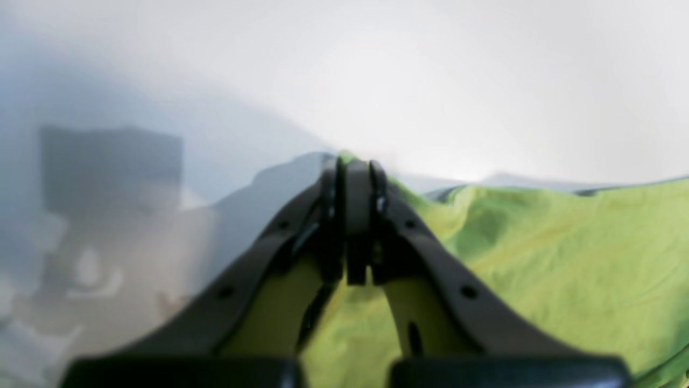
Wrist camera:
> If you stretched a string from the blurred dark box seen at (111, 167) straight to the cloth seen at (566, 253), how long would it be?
Just about 252mm.
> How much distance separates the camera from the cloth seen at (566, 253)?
Its depth is about 183mm.
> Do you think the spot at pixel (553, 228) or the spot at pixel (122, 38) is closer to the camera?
The spot at pixel (122, 38) is closer.
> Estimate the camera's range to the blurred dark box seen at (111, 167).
127mm or so.
